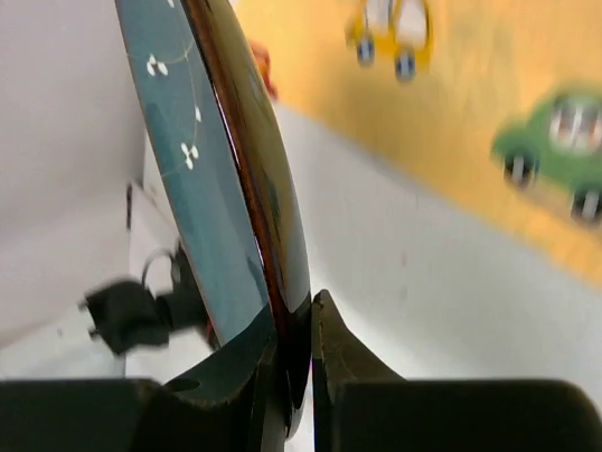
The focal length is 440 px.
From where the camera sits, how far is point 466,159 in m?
0.28

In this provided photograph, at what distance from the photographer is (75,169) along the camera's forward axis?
727 mm

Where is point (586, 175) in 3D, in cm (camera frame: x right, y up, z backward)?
(15.2, 2.7, -22.9)

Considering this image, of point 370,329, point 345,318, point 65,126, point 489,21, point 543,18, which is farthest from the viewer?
point 65,126

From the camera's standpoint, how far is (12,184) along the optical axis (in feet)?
2.25

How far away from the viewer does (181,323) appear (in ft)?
1.93

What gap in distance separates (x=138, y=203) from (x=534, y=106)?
2.274ft

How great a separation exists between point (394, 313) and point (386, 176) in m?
0.11

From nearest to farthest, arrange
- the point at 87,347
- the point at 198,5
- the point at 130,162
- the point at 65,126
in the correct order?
1. the point at 198,5
2. the point at 87,347
3. the point at 65,126
4. the point at 130,162

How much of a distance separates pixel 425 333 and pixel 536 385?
0.32 meters

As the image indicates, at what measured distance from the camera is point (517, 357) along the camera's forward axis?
0.27m

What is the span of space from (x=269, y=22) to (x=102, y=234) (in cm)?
54.9

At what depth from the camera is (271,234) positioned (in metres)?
0.10

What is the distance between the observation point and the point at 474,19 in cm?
26.8

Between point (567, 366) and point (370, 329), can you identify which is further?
point (370, 329)

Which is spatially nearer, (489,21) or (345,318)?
(489,21)

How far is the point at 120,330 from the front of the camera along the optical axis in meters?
0.53

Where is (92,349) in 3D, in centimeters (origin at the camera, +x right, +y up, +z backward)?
(-24.8, -14.7, -52.9)

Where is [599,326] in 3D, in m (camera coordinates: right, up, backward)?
(0.164, -0.055, -0.234)

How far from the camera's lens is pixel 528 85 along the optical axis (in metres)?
0.25

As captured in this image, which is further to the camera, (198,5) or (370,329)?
(370,329)

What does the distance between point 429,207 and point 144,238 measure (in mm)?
612

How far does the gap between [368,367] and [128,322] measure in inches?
19.99
